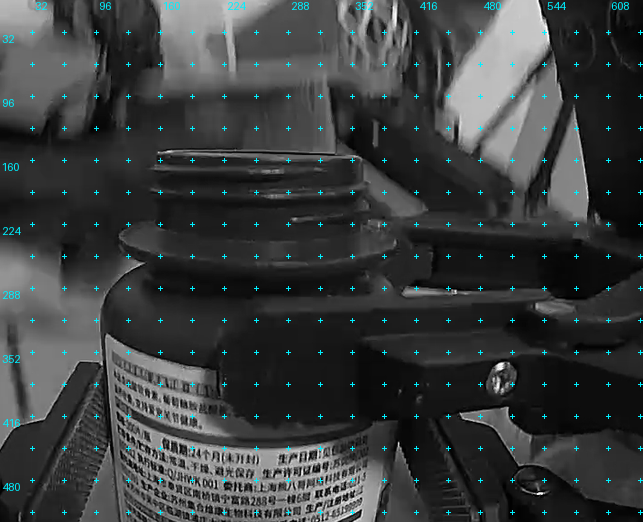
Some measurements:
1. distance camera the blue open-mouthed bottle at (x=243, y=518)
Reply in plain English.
By my estimate, the blue open-mouthed bottle at (x=243, y=518) is 91 millimetres from the camera.
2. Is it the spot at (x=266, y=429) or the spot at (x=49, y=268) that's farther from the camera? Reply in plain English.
Looking at the spot at (x=266, y=429) and the spot at (x=49, y=268), the one further back is the spot at (x=49, y=268).
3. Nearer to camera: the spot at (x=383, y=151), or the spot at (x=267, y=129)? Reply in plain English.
Weighing the spot at (x=383, y=151) against the spot at (x=267, y=129) for camera distance, the nearer is the spot at (x=267, y=129).
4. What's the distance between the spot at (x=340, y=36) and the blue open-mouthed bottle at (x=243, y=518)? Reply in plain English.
The distance from the spot at (x=340, y=36) to the blue open-mouthed bottle at (x=243, y=518) is 780 millimetres.
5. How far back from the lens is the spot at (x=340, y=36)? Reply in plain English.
Relative to the camera, the spot at (x=340, y=36) sits at a depth of 773 millimetres.
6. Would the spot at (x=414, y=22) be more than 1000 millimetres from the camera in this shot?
No.
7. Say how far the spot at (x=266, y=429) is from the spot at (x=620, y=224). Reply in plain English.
The Euclidean distance from the spot at (x=266, y=429) to the spot at (x=620, y=224) measures 124 millimetres.
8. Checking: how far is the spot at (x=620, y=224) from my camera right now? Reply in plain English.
The spot at (x=620, y=224) lies at roughly 152 millimetres from the camera.
